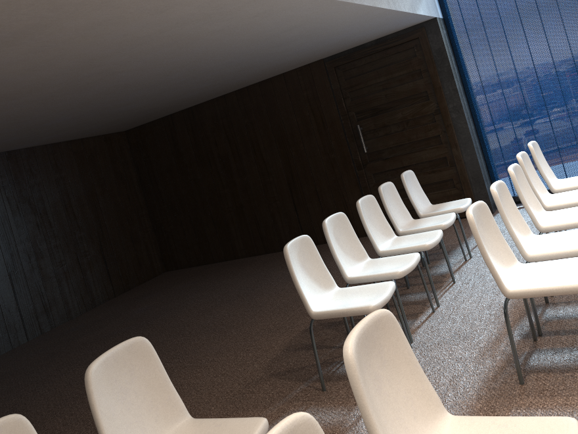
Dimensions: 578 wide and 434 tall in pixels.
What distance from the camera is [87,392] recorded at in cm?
234

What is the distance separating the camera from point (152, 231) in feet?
31.9

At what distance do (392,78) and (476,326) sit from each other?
4064 mm

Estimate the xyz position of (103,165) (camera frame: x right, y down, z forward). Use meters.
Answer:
(-2.93, -0.81, 9.06)

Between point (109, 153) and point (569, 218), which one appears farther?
point (109, 153)

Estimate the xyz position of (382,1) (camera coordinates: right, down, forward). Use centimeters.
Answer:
(87, -198, 513)

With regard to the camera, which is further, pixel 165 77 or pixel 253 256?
pixel 253 256

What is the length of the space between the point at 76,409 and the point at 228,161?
15.3 ft

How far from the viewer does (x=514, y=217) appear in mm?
3787

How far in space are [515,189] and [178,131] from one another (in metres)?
6.08

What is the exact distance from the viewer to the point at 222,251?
9146 mm

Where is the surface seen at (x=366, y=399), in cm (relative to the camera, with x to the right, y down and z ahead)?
(22, 52, 175)

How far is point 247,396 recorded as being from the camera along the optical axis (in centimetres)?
395

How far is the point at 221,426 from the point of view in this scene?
2516mm

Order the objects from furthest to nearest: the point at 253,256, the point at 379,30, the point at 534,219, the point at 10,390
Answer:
the point at 253,256 → the point at 379,30 → the point at 10,390 → the point at 534,219

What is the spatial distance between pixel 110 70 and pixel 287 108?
3757 mm

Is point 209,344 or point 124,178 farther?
point 124,178

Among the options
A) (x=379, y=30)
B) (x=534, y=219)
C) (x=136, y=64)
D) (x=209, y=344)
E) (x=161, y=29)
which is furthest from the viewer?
(x=379, y=30)

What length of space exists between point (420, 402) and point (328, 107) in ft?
19.7

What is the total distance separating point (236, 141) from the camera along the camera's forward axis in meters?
8.50

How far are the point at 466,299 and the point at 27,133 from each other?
510 centimetres

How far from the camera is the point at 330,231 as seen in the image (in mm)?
4297

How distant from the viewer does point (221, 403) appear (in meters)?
3.97
